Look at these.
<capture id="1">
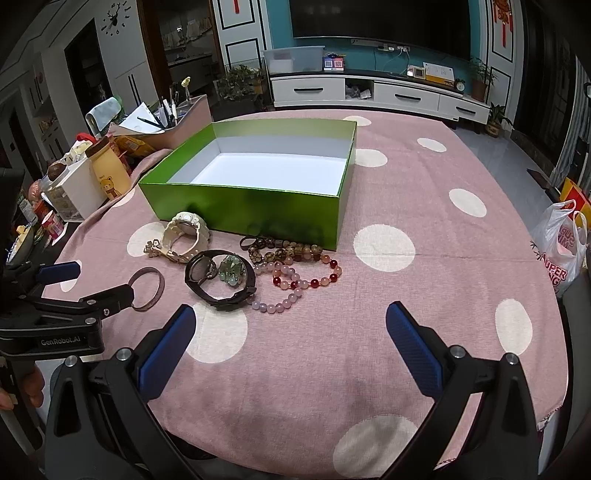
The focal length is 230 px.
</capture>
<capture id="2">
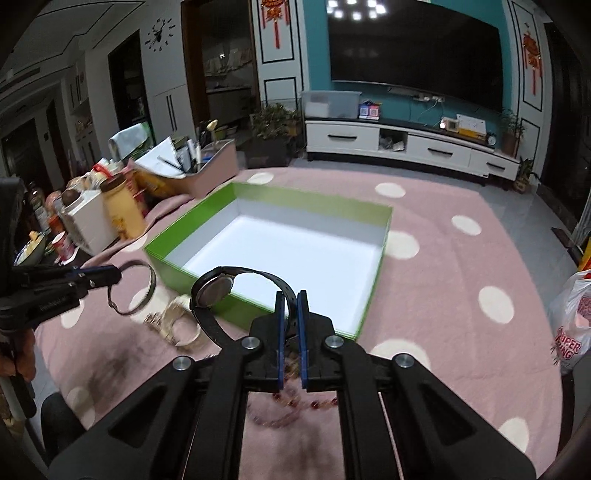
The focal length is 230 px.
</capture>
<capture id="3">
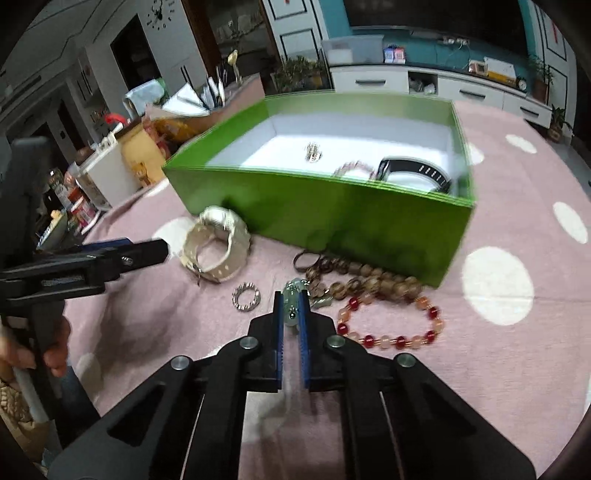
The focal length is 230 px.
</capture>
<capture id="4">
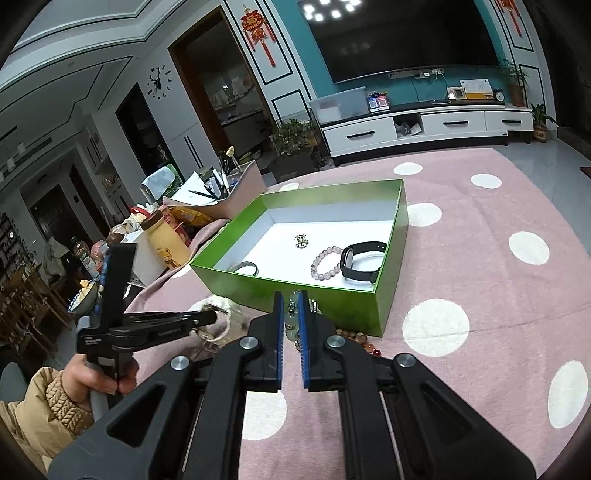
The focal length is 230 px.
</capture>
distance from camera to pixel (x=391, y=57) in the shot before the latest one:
1.181 m
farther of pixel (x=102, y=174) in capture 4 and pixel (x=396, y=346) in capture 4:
Pixel (x=102, y=174) in capture 4
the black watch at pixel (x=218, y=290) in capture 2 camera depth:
0.143 m
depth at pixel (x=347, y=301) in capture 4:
0.184 m
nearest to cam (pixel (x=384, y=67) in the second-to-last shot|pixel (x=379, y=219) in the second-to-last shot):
Pixel (x=379, y=219) in the second-to-last shot
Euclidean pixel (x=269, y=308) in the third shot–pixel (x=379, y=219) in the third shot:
0.095 m
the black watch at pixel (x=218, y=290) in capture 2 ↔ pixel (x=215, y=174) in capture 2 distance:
0.465 m
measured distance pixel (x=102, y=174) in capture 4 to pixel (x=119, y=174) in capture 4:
0.827 m
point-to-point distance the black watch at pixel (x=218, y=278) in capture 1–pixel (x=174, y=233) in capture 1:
0.100 m
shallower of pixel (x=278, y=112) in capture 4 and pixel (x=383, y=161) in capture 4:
Pixel (x=383, y=161) in capture 4
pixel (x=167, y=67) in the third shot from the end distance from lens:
1.828 m
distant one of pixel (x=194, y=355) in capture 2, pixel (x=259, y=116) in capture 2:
Pixel (x=259, y=116) in capture 2
